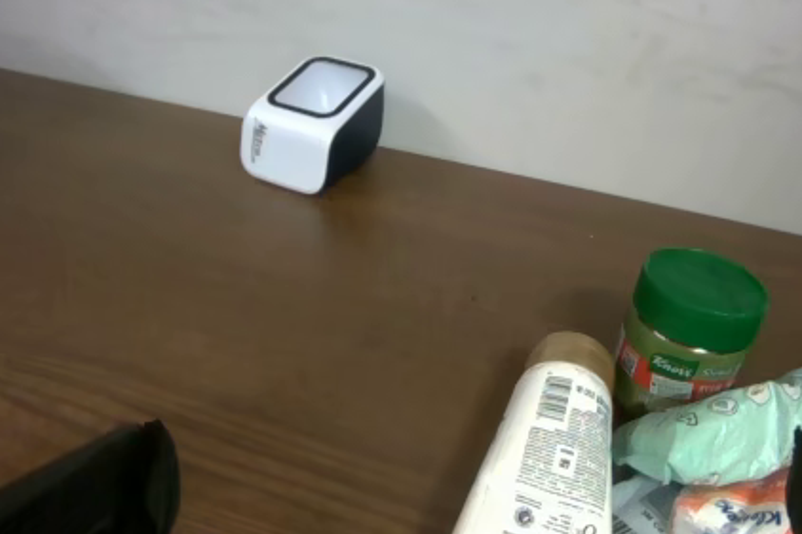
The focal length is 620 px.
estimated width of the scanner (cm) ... 12.0
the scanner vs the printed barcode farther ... scanner
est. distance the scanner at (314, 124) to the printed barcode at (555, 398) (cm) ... 32.9
